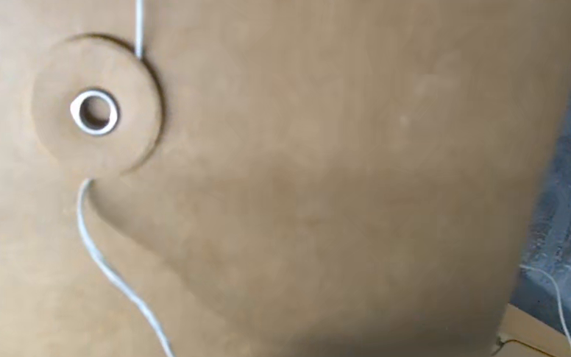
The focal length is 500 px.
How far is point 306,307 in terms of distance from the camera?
0.10m

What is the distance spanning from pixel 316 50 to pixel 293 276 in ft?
0.14

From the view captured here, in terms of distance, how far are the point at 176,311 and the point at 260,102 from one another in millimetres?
44

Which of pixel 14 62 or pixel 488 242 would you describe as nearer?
pixel 14 62

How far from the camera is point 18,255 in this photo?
9.3cm

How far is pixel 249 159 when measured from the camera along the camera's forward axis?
0.302 feet

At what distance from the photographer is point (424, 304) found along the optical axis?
10.7 centimetres

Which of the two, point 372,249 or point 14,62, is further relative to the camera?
point 372,249

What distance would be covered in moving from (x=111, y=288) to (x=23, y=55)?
45 millimetres

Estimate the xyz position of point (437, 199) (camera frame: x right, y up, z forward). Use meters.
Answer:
(0.028, -0.004, 0.100)

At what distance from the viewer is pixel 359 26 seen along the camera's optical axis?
0.284ft

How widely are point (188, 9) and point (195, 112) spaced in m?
0.02

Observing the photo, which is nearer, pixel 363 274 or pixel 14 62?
pixel 14 62

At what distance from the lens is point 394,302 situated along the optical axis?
4.17 inches

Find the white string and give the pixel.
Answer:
[129, 294]

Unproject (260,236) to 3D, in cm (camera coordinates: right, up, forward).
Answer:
(-0.6, -1.1, 9.8)

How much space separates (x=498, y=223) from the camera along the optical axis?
0.337 feet

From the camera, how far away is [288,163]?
0.306 feet
